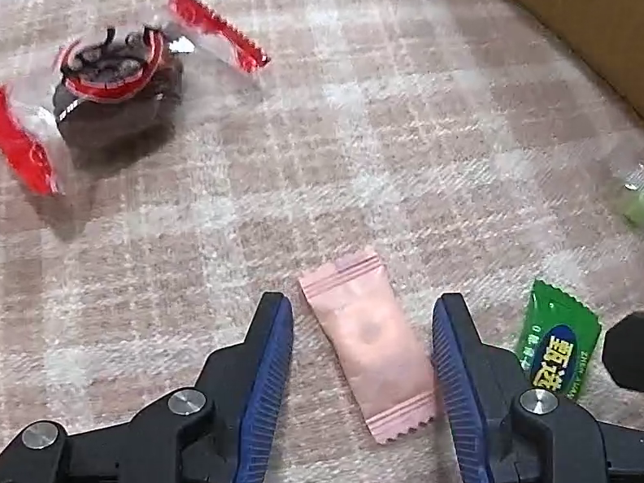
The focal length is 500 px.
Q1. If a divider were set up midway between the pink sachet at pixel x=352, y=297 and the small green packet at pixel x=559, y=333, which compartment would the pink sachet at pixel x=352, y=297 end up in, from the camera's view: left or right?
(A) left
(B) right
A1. (A)

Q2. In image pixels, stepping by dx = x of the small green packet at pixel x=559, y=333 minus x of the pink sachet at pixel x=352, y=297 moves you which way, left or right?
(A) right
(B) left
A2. (A)

